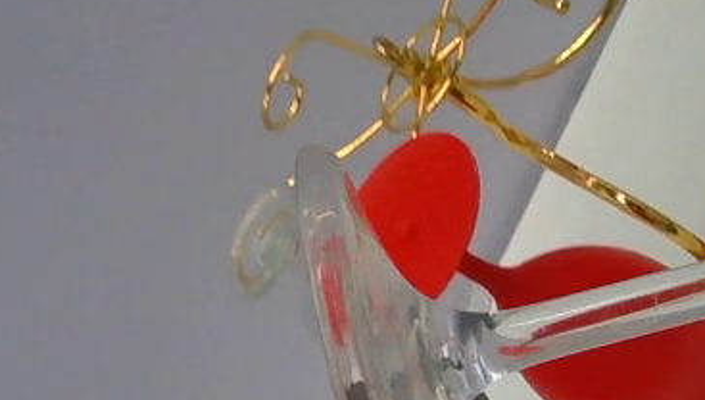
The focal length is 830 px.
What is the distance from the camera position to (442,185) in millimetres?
277

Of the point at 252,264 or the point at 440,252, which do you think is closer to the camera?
the point at 440,252

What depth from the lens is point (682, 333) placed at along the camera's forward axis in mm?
318

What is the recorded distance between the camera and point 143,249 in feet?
2.179

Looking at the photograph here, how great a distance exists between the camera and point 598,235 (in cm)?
69.6

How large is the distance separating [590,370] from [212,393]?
0.458 meters

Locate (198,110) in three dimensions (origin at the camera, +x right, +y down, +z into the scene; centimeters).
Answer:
(-11.3, -6.5, 66.1)

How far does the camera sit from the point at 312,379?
0.748 m

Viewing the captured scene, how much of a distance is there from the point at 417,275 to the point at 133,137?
42.0 cm

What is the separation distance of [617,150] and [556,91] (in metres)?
0.107

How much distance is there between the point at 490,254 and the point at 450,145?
1.753 feet

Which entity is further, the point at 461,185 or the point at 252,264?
the point at 252,264

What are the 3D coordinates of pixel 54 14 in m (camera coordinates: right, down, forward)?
(-0.197, -0.122, 0.607)

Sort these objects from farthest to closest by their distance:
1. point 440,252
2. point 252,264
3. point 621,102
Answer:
1. point 621,102
2. point 252,264
3. point 440,252

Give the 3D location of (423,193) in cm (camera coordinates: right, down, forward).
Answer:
(2.5, -0.2, 28.4)

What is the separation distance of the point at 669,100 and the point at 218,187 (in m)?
0.380

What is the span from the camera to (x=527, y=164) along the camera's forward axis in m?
0.802

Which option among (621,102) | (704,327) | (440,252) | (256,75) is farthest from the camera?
(621,102)

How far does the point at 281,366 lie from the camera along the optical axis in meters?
0.732

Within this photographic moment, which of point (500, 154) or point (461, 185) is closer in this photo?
point (461, 185)

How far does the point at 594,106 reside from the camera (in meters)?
0.768

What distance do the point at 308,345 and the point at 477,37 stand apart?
1.018ft

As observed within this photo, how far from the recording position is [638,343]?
311 millimetres
